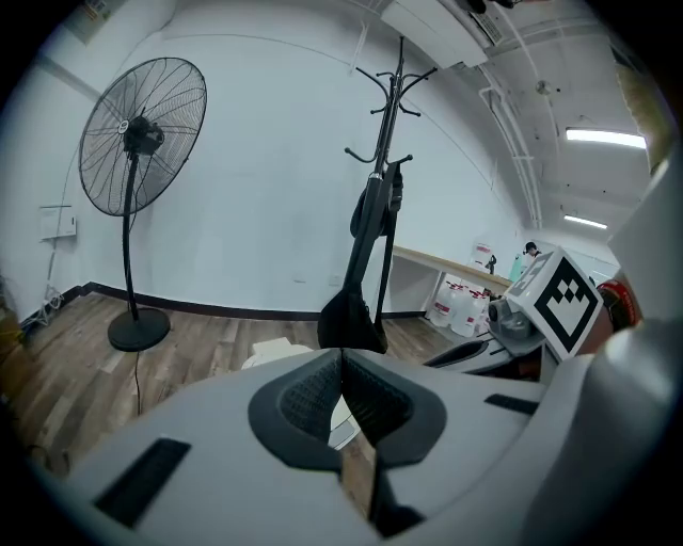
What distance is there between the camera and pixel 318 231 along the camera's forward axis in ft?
3.68

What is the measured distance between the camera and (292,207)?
100.8 cm

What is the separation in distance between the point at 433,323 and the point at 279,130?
2456 mm

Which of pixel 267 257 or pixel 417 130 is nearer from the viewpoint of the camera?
pixel 267 257

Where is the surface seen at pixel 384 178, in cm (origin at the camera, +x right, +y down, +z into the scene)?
(16.0, -33.2, 53.1)

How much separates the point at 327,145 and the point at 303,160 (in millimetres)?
206

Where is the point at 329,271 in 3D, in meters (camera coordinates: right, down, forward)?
(-0.088, 0.011, 1.244)

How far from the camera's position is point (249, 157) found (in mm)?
804

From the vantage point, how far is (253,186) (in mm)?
873

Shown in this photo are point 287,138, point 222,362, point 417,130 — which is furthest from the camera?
point 417,130

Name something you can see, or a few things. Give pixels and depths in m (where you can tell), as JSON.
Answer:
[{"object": "pedestal fan", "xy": [137, 149]}, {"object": "trash bin", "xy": [280, 352], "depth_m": 0.402}]

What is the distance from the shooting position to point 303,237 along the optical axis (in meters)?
1.09

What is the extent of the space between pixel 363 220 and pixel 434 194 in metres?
1.38

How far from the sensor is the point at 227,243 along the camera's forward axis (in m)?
0.91

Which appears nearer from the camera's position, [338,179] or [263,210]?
[263,210]

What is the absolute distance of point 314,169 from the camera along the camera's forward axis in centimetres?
98.0

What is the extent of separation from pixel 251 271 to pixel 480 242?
2.93 meters

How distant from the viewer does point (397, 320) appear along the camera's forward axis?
1.71 m
